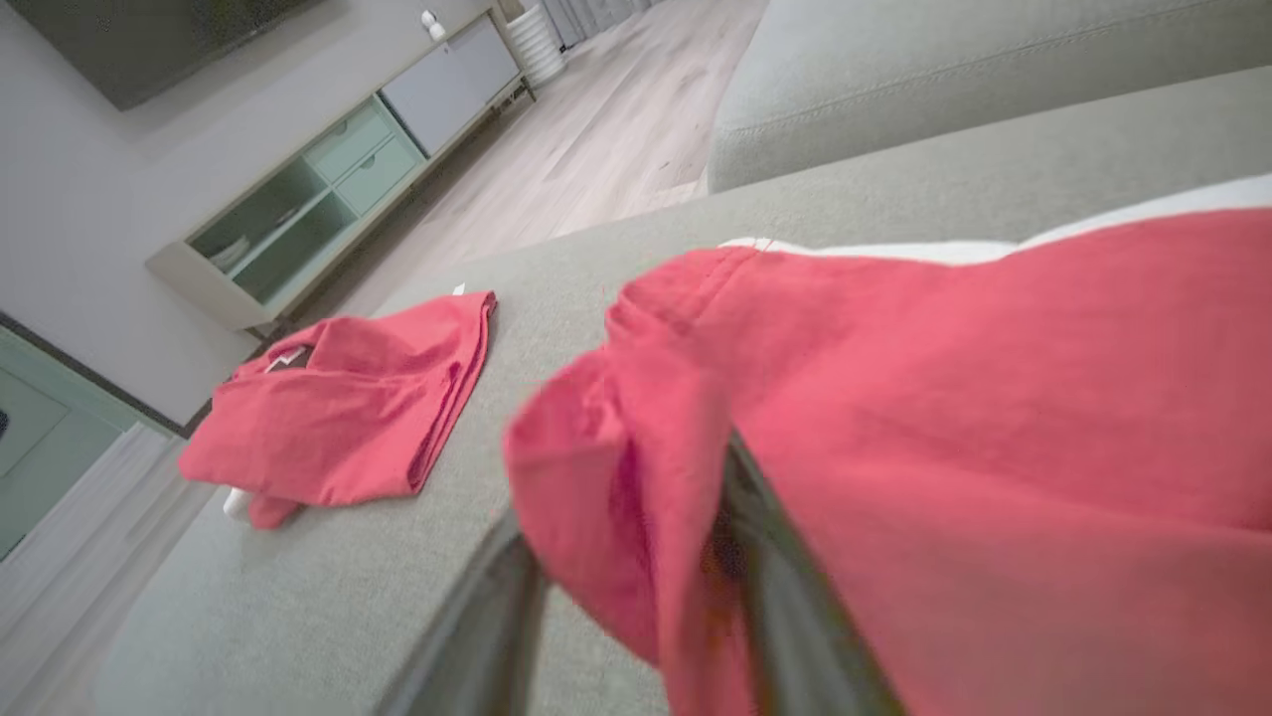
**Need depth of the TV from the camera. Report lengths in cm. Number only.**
152.2

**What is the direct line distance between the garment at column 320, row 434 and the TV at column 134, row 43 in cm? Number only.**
228.0

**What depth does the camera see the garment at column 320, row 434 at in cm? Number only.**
30.1

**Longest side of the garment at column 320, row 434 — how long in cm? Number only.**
19.2

